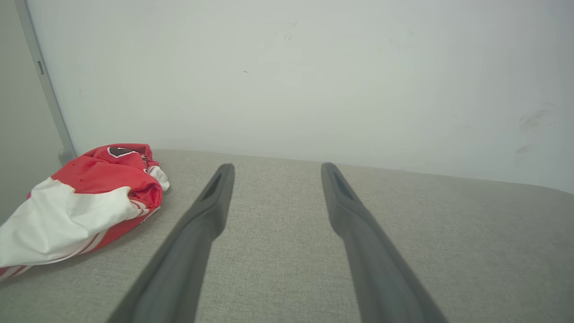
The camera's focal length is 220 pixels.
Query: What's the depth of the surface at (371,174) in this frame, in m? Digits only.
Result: 0.459
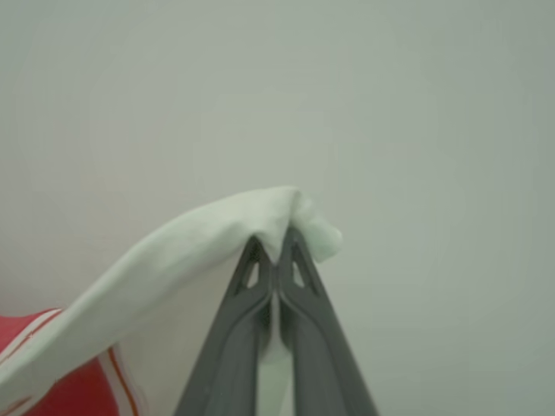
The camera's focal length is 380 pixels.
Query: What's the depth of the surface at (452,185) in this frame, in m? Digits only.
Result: 0.263
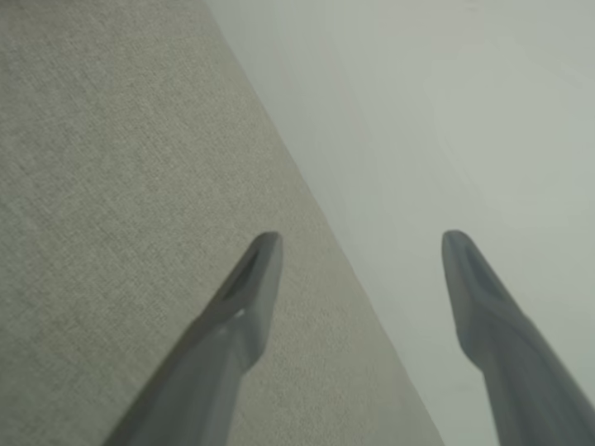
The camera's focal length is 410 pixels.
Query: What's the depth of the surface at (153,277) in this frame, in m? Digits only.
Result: 0.229
